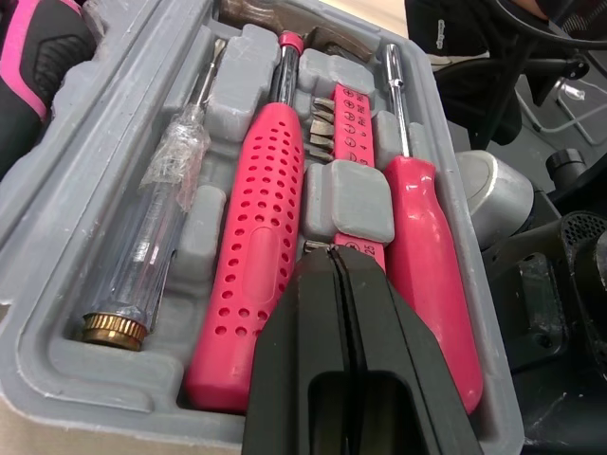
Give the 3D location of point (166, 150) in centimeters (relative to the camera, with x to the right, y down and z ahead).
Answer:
(-4.0, -2.3, 10.9)

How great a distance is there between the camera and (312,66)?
0.157 metres

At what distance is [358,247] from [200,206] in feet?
0.155

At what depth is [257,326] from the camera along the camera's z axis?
0.276 ft

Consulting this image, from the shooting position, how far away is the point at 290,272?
10.2 cm

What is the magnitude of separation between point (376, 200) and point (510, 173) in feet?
0.710

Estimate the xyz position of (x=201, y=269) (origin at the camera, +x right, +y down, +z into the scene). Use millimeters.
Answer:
(-26, 11, 98)

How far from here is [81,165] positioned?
0.306ft

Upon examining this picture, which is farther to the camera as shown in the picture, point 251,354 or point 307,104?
point 307,104

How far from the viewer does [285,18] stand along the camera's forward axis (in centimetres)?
17.6

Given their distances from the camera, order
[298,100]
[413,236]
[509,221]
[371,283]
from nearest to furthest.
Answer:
[371,283]
[413,236]
[298,100]
[509,221]

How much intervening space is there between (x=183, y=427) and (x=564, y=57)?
103.1cm

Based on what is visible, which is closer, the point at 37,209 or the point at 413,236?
the point at 37,209

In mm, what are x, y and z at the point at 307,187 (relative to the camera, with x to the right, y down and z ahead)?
(2, -14, 123)

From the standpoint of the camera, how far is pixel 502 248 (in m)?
0.241

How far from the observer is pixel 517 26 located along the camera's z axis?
0.706m

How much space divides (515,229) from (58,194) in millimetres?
294

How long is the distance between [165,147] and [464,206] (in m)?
0.104

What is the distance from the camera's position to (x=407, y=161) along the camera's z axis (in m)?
0.136

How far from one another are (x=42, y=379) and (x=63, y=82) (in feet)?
0.267

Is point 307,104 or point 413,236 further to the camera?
point 307,104

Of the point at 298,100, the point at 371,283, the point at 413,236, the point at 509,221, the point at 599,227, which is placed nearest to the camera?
the point at 371,283

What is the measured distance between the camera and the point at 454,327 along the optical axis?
0.100m
